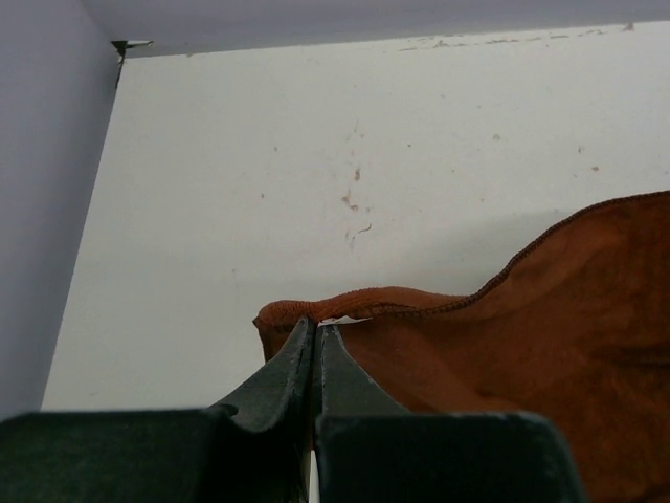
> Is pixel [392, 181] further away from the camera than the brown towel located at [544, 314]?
yes
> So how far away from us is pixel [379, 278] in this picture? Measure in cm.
40.6
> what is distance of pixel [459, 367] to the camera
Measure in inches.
13.4
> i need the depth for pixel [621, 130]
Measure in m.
0.447
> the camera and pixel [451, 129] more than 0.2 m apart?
yes
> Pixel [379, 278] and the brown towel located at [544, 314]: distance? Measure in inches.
6.0
